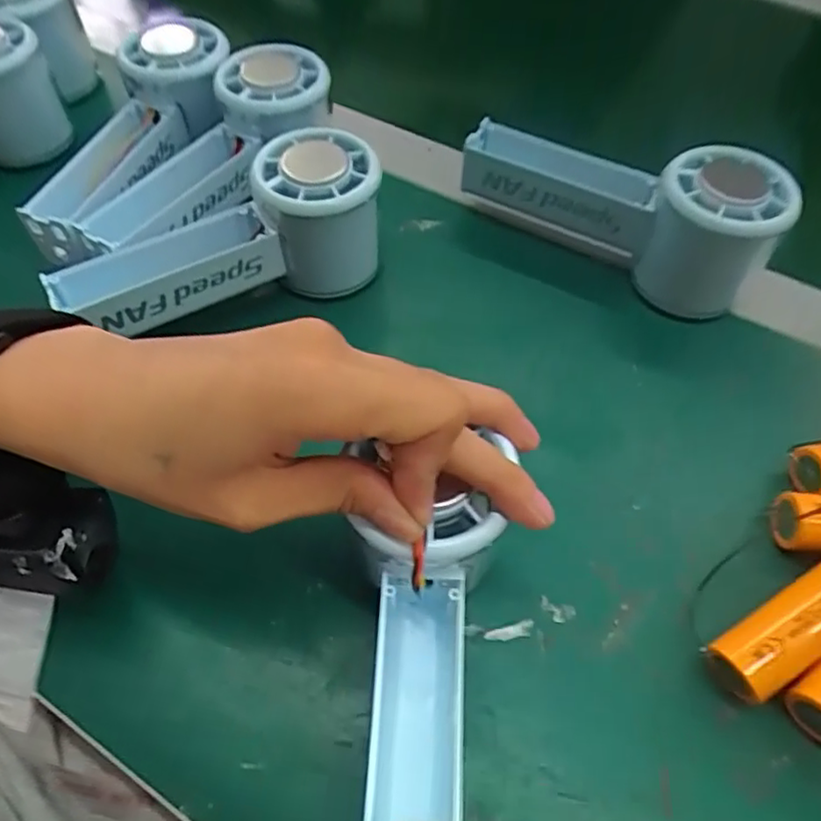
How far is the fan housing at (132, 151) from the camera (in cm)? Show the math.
Opposite edges: (209, 22), (54, 264)
Real size ≈ 14.5 cm
Size in pixels = √((209 − 54)² + (264 − 22)²) = 287 px
Focal length ≈ 640 px
Depth = focal length × real size ÷ size in pixels = 640 × 14.5 ÷ 287 = 32.3 cm
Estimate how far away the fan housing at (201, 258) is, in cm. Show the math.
Opposite edges: (40, 276), (377, 213)
Real size ≈ 15.4 cm
Size in pixels = √((377 − 40)² + (276 − 213)²) = 343 px
Depth = focal length × real size ÷ size in pixels = 640 × 15.4 ÷ 343 = 28.7 cm
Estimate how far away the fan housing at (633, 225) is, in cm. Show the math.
Opposite edges: (461, 178), (799, 217)
Real size ≈ 16.8 cm
Size in pixels = √((799 − 461)² + (217 − 178)²) = 340 px
Depth = focal length × real size ÷ size in pixels = 640 × 16.8 ÷ 340 = 31.6 cm
